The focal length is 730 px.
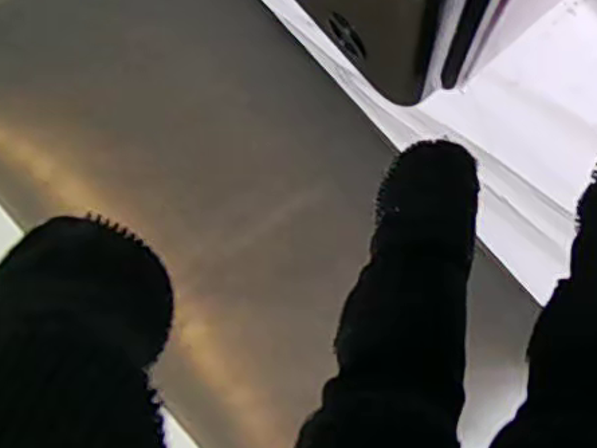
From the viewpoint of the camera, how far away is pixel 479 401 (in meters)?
0.422

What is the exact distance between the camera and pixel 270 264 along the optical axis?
44.9 cm

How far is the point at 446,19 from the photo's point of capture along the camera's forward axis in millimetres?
111

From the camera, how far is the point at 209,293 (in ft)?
1.461

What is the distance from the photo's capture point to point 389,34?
5.03 inches

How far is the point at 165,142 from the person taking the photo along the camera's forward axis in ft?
1.542

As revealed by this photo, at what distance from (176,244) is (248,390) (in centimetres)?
9.3

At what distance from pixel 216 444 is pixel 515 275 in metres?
0.190

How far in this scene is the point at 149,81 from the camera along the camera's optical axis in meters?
0.481

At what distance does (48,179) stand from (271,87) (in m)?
0.135

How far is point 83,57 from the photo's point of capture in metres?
0.485

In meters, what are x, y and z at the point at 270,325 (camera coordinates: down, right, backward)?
(0.057, -0.013, -0.439)

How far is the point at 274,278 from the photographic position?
446mm

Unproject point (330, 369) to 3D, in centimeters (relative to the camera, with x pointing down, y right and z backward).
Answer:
(8.3, 2.1, -43.1)

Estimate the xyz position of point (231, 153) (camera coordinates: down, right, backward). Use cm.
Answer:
(-4.3, -3.7, -46.8)
